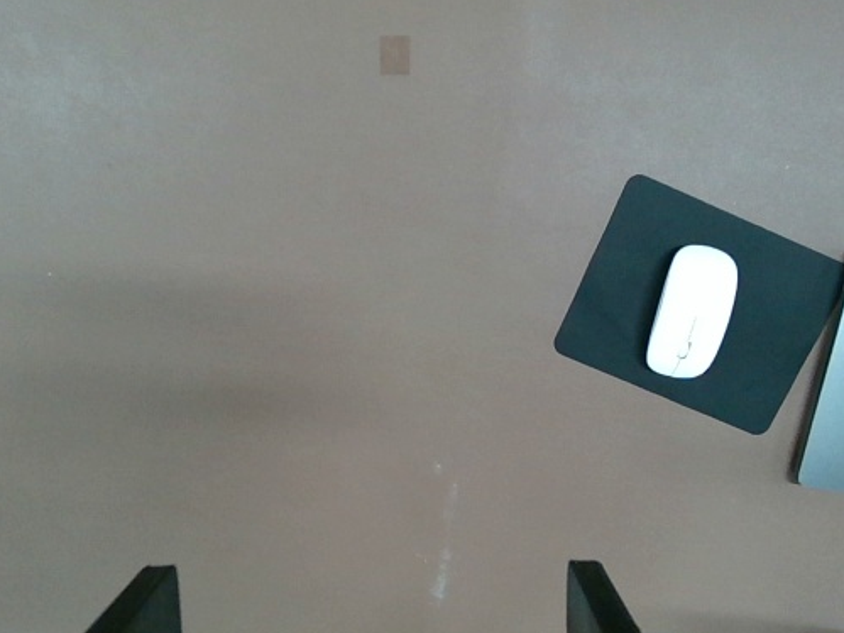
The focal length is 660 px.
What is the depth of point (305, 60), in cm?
52.3
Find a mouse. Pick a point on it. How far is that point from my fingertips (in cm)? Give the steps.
Where the fingertips would meet: pixel (376, 575), depth ≈ 16.4 cm
Mouse: pixel (694, 308), depth ≈ 53.0 cm
Ahead = object depth − fingertip depth = 53.0 − 16.4 = 36.6 cm
Right of the fingertips ≈ 23.5 cm
Down from the fingertips ≈ -7.7 cm
Distance = √(ahead² + right² + down²) = √(36.6² + 23.5² + (-7.7)²) = 44.2 cm
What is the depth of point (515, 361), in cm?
56.8
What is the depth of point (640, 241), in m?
0.545
